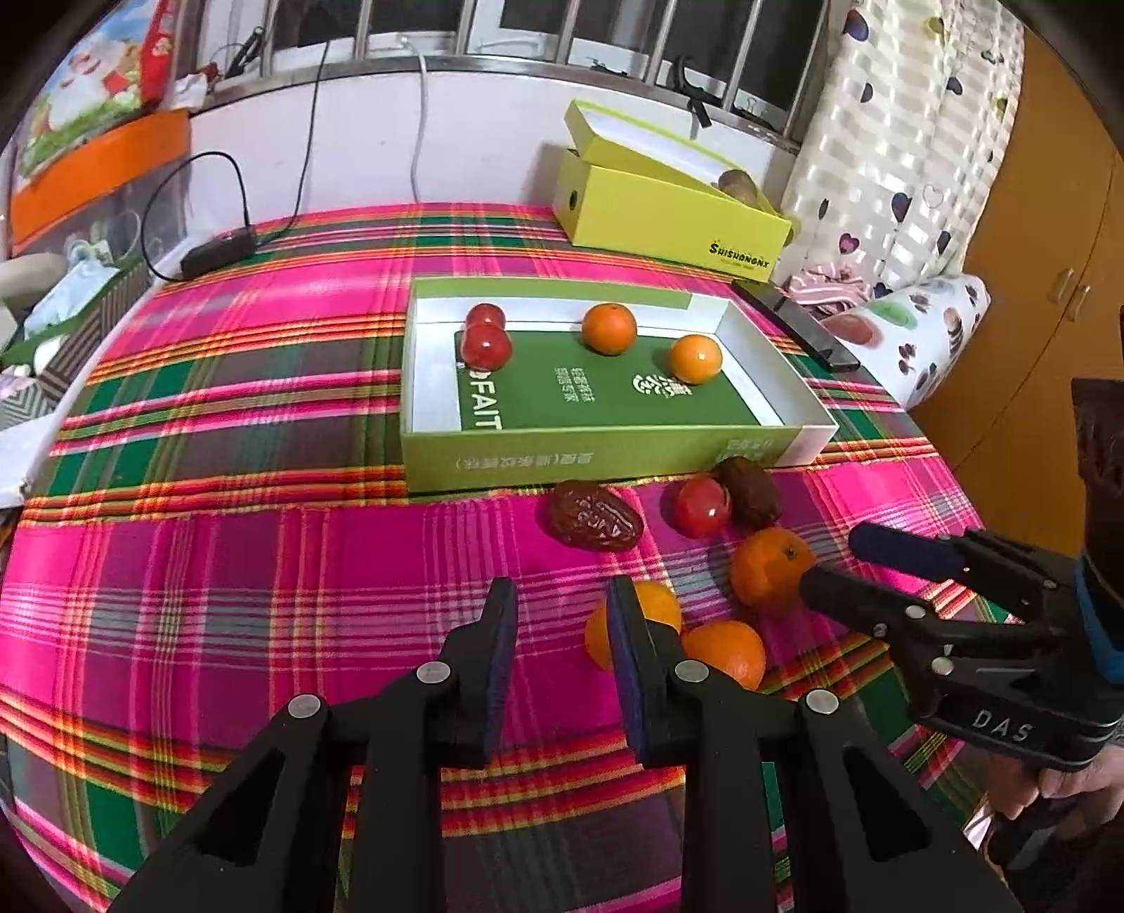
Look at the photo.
Prompt: Tell me the x, y and z of the yellow shoebox as seen from the camera, in mm, with x right, y down, z forward.
Response: [80, -304, 378]

Prompt: With axes x right, y down, z forward, give the vector in mm that goes from the camera to the brown wrinkled date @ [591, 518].
Response: [12, 16, 171]

